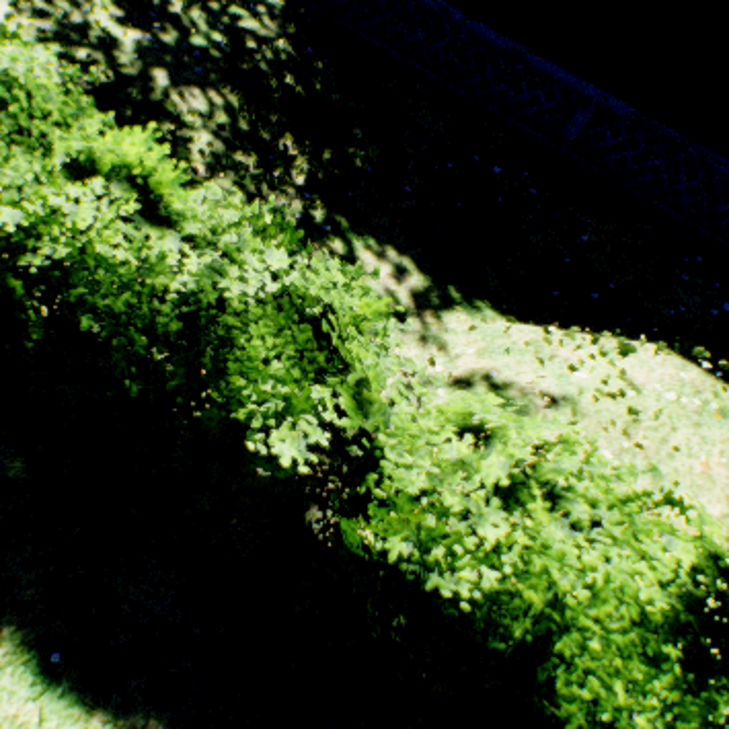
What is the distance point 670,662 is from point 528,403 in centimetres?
286

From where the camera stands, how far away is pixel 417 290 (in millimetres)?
6669

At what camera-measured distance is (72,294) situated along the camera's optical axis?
10.3 feet

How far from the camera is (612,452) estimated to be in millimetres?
5490

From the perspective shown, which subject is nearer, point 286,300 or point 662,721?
point 662,721

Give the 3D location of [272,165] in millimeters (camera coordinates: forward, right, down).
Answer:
(7118, -1035, -2207)

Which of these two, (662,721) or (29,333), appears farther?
(29,333)

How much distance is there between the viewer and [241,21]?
9053mm

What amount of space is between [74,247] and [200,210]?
28.9 inches

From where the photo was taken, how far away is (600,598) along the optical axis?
9.58 ft

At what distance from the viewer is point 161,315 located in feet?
10.4

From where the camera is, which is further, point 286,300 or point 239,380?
point 286,300

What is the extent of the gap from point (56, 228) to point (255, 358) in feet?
4.04

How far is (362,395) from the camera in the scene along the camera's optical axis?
3147mm

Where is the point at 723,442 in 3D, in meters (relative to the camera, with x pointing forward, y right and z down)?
(6.13, 3.19, 0.68)

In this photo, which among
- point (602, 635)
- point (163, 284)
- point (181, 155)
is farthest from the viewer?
point (181, 155)

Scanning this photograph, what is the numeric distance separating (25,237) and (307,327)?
1478 mm

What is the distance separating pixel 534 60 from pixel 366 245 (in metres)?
4.47

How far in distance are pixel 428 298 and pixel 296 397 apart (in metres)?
3.91

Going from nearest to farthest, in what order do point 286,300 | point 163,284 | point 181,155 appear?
point 163,284, point 286,300, point 181,155

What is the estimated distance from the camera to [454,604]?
2951 mm

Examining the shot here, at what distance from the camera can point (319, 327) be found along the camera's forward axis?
3.54 metres

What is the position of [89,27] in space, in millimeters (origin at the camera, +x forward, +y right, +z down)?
(7534, -3297, -4034)
